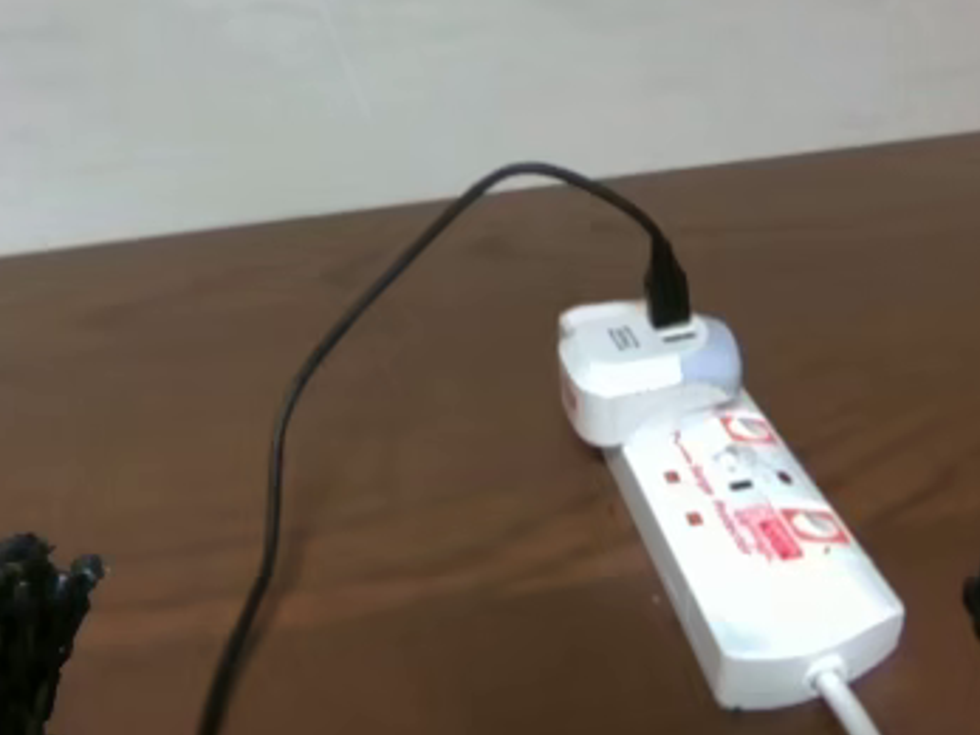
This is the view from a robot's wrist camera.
fingertip-to-small elongated white power strip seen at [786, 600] lateral offset	Right by 90 mm.
the small elongated white power strip along-axis distance ahead of gripper	143 mm.
